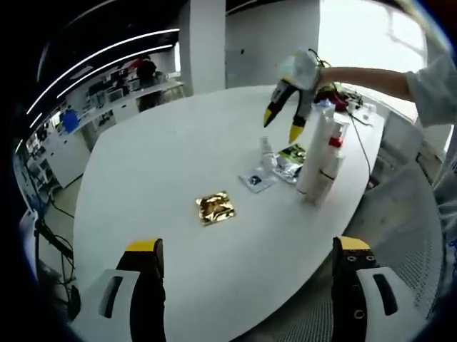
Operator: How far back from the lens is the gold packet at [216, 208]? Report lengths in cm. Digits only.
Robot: 27
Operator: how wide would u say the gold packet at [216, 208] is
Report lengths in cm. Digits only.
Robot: 6
